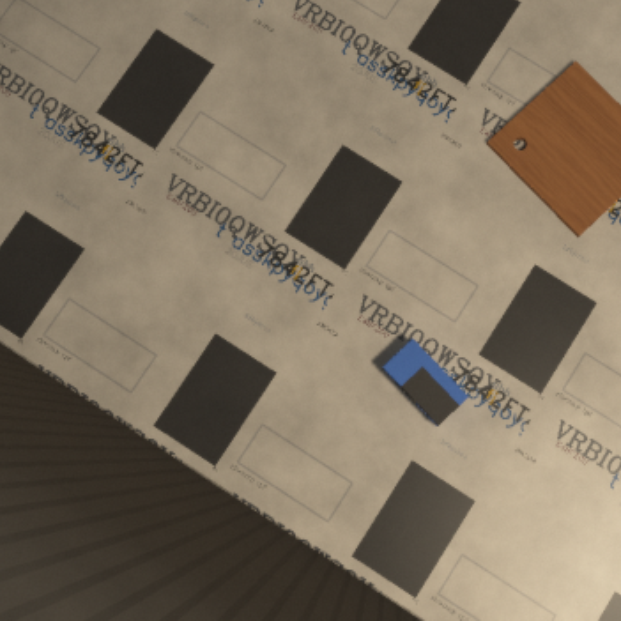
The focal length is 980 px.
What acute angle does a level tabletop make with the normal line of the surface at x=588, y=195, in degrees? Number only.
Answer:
90
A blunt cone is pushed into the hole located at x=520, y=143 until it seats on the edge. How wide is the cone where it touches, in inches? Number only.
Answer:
0.5
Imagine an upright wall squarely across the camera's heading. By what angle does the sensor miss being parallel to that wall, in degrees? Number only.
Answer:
81
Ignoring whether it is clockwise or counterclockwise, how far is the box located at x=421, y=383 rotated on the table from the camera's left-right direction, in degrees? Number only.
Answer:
47
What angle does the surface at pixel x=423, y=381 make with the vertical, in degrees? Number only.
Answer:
90
